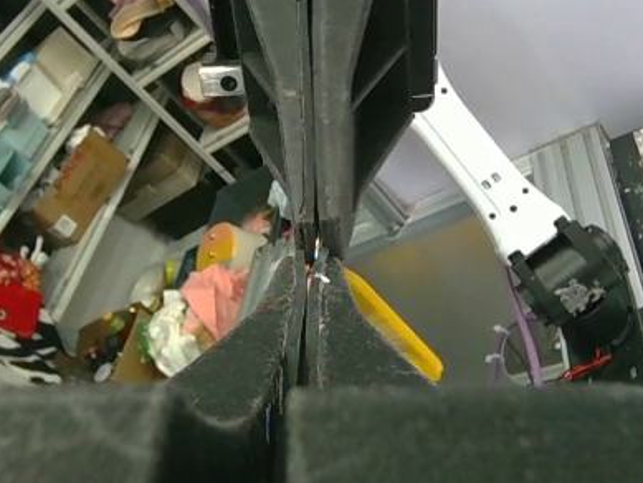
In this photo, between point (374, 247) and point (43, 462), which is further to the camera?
point (374, 247)

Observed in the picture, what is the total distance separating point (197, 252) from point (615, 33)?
1.99 m

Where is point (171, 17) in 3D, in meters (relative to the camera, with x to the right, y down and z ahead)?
(-0.547, -0.814, 2.308)

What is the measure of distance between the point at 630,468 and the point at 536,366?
24.69 inches

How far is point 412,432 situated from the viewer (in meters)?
0.03

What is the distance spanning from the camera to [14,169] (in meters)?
2.13

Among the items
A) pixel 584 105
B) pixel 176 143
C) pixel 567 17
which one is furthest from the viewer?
pixel 176 143

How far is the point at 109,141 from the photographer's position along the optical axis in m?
2.74

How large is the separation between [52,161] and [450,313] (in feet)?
6.39

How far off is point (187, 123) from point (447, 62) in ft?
7.02

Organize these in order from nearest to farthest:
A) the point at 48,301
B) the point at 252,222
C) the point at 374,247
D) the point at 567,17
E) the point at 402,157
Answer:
1. the point at 567,17
2. the point at 402,157
3. the point at 374,247
4. the point at 48,301
5. the point at 252,222

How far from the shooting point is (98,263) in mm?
2701

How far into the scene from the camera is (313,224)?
14.6 cm

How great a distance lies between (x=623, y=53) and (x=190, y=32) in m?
1.91

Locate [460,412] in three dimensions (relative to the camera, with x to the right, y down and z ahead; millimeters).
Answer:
(7, 9, 33)

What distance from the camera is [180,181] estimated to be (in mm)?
2796

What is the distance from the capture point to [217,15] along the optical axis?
0.671 feet

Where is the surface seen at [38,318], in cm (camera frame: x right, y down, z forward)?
(-82.8, 22.2, 194.5)

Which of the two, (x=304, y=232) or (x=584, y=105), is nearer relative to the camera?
(x=304, y=232)

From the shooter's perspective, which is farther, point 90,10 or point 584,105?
point 90,10

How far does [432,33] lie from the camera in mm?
199

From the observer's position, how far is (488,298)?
2.424 feet

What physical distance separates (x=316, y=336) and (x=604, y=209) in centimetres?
69.2
